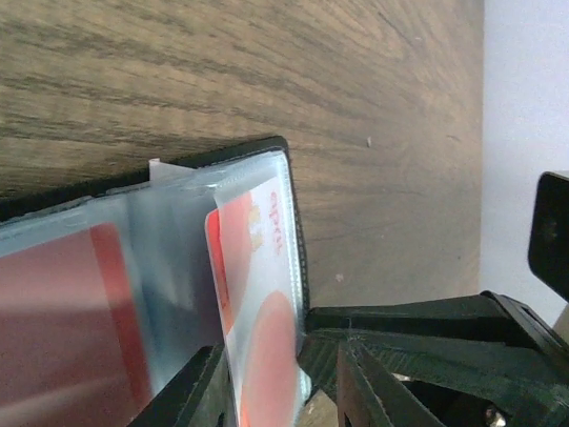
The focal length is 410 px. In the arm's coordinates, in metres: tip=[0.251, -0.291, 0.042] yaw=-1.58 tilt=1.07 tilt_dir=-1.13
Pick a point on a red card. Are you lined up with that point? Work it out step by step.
Red card: at (35, 322)
Where the gripper would land if it went straight down: (236, 359)
Gap right in the image ≈ -0.040 m
Gap up in the image ≈ 0.018 m
Image right, in the arm's axes = (cos(yaw), sin(yaw)) = (cos(-1.58), sin(-1.58)) = (-0.009, -1.000)
Image up, in the arm's axes = (-sin(yaw), cos(yaw)) = (1.000, -0.009)
Move = gap right × image right + gap up × image up = -0.040 × (-0.009, -1.000) + 0.018 × (1.000, -0.009) = (0.018, 0.040) m
New position = tip + move = (0.251, -0.291) + (0.018, 0.040) = (0.269, -0.251) m
Length of the move = √(0.018² + 0.040²) = 0.044 m
Lined up (within 0.02 m)? 0.044 ≥ 0.02, so no
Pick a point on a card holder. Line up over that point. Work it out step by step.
Card holder: at (167, 238)
Where the gripper would land if it went straight down: (236, 359)
Gap right in the image ≈ -0.009 m
Gap up in the image ≈ 0.031 m
Image right, in the arm's axes = (cos(yaw), sin(yaw)) = (cos(-1.58), sin(-1.58)) = (-0.009, -1.000)
Image up, in the arm's axes = (-sin(yaw), cos(yaw)) = (1.000, -0.009)
Move = gap right × image right + gap up × image up = -0.009 × (-0.009, -1.000) + 0.031 × (1.000, -0.009) = (0.031, 0.009) m
New position = tip + move = (0.251, -0.291) + (0.031, 0.009) = (0.282, -0.282) m
Length of the move = √(0.031² + 0.009²) = 0.032 m
Lined up before the move (within 0.02 m)? 0.032 ≥ 0.02, so no
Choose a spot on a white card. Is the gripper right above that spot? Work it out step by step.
White card: at (261, 353)
Where the gripper would land if it went straight down: (236, 359)
Gap right in the image ≈ 0.017 m
Gap up in the image ≈ -0.005 m
Image right, in the arm's axes = (cos(yaw), sin(yaw)) = (cos(-1.58), sin(-1.58)) = (-0.009, -1.000)
Image up, in the arm's axes = (-sin(yaw), cos(yaw)) = (1.000, -0.009)
Move = gap right × image right + gap up × image up = 0.017 × (-0.009, -1.000) + (-0.005) × (1.000, -0.009) = (-0.005, -0.017) m
New position = tip + move = (0.251, -0.291) + (-0.005, -0.017) = (0.246, -0.308) m
Length of the move = √((-0.005)² + (-0.017)²) = 0.018 m
Lined up (within 0.02 m)? 0.018 < 0.02, so yes
